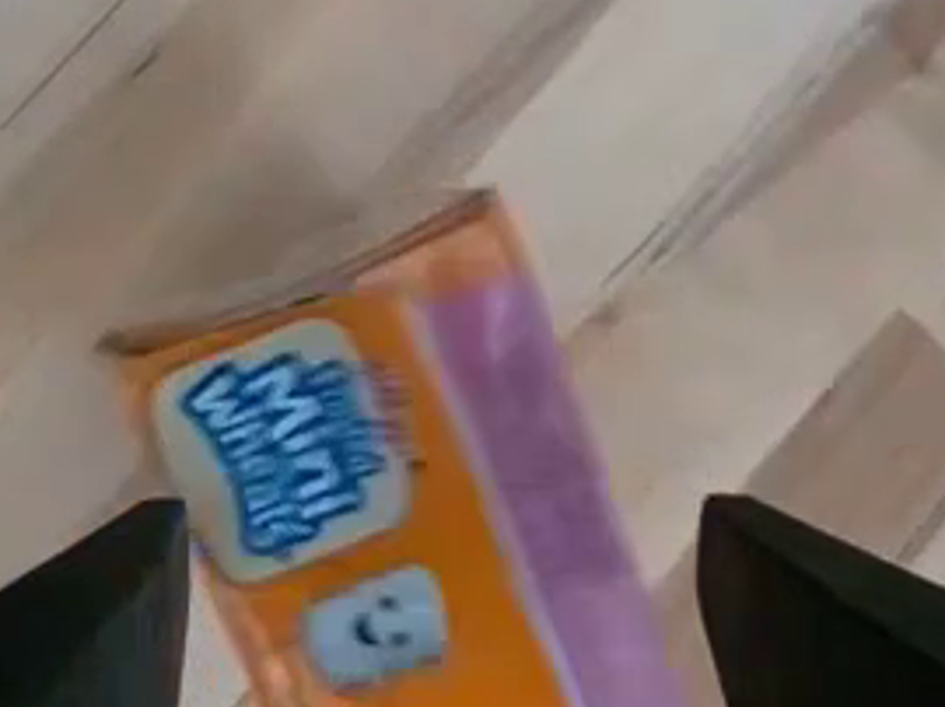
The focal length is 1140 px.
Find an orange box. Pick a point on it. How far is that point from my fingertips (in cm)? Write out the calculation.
Where the fingertips would meet: at (461, 542), depth ≈ 10.9 cm
Orange box: at (355, 411), depth ≈ 11.3 cm
Forward = object depth - fingertip depth = 11.3 - 10.9 = 0.4 cm
Right of the fingertips ≈ -1.0 cm
Down from the fingertips ≈ -1.2 cm
Straight-line distance = sqrt(forward^2 + right^2 + down^2) = sqrt(0.4^2 + (-1.0)^2 + (-1.2)^2) = 1.6 cm
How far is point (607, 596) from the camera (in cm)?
11.6
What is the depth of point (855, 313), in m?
0.243
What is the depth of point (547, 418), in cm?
11.5
